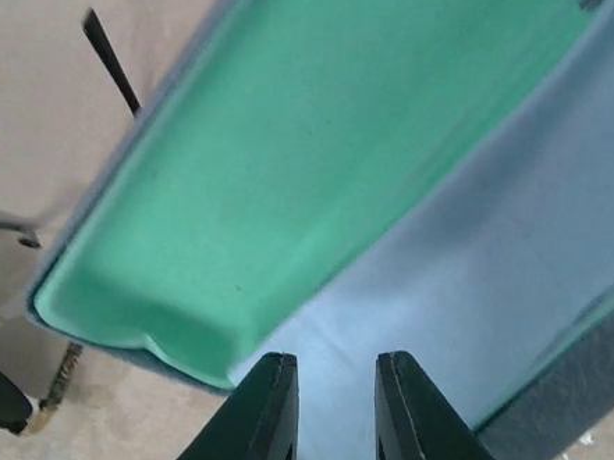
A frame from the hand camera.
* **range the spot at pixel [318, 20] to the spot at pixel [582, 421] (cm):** 11
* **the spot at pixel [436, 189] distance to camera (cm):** 14
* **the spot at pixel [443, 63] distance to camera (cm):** 13
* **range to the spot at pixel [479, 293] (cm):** 14
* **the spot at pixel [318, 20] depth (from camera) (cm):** 12
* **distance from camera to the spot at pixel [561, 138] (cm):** 13
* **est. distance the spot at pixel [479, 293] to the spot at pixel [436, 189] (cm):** 3
